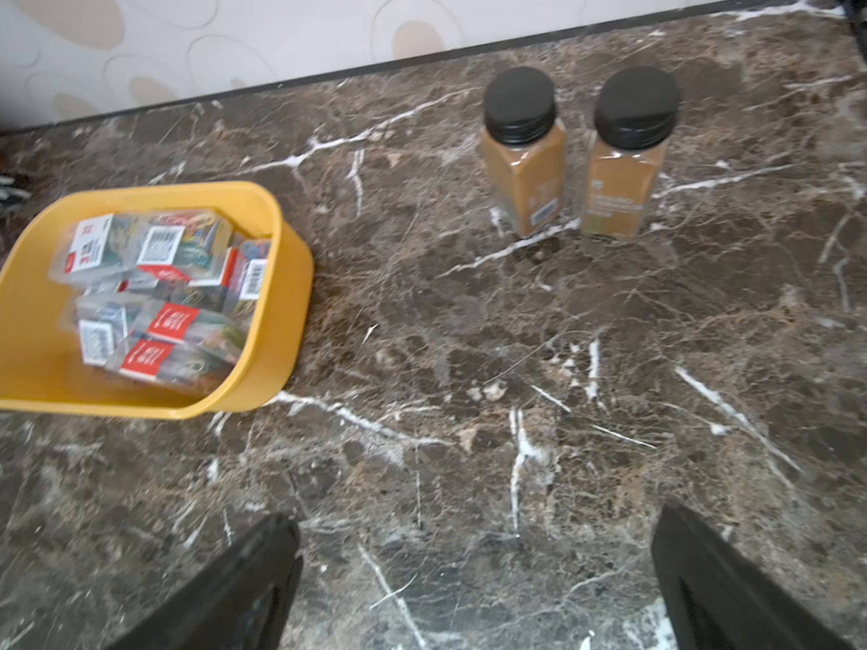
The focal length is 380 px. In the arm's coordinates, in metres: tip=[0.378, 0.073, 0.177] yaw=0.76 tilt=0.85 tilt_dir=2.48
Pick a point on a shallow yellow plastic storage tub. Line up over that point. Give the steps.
Shallow yellow plastic storage tub: pixel (30, 355)
Going straight down, the gripper lands at: (519, 495)
Gap right in the picture ≈ -0.394 m
Gap up in the picture ≈ 0.093 m
Picture right, in the arm's axes = (cos(yaw), sin(yaw)) = (cos(0.76), sin(0.76)) = (0.725, 0.689)
Picture up, in the arm's axes = (-sin(yaw), cos(yaw)) = (-0.689, 0.725)
Move = gap right * picture right + gap up * picture up = -0.394 * (0.725, 0.689) + 0.093 * (-0.689, 0.725) = (-0.350, -0.204) m
New position = tip + move = (0.378, 0.073) + (-0.350, -0.204) = (0.028, -0.131) m
Distance to move = sqrt((-0.350)^2 + (-0.204)^2) = 0.405 m
Lined up before the move (within 0.02 m)? 0.405 >= 0.02, so no
